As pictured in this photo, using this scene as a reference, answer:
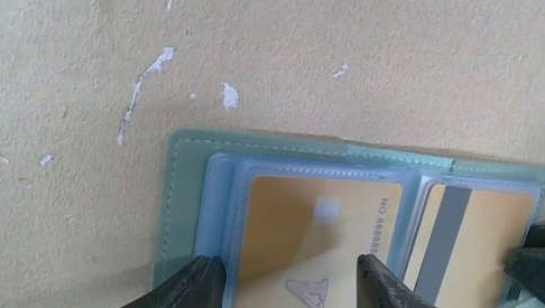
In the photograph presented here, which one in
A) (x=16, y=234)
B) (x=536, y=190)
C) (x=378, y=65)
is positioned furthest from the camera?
(x=536, y=190)

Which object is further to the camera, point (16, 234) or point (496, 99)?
point (496, 99)

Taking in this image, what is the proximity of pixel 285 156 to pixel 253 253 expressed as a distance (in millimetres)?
34

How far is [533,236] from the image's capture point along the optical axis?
0.642ft

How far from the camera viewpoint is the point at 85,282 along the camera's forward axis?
0.483ft

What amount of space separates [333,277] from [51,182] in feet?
0.317

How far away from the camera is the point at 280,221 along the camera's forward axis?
159 mm

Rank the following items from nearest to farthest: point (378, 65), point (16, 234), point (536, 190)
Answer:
1. point (16, 234)
2. point (378, 65)
3. point (536, 190)

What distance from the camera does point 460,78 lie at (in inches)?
6.71

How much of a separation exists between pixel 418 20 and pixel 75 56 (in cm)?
10.5

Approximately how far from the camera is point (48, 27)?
12.8 centimetres

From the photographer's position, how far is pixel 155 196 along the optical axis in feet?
0.482

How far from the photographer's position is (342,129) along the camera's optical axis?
6.34 inches

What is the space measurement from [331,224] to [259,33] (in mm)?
68

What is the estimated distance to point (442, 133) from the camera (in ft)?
0.572

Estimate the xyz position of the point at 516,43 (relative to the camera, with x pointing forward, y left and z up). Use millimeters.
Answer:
(174, -91, 41)

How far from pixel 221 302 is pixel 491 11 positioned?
0.137 m

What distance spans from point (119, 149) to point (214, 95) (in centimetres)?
3.1

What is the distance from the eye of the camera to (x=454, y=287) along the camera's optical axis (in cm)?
19.2

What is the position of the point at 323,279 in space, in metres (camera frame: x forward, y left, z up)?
(0.170, -0.019, -0.045)

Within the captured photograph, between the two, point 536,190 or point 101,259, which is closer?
point 101,259

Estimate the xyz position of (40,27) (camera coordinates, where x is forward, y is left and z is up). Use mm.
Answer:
(127, 57, 31)
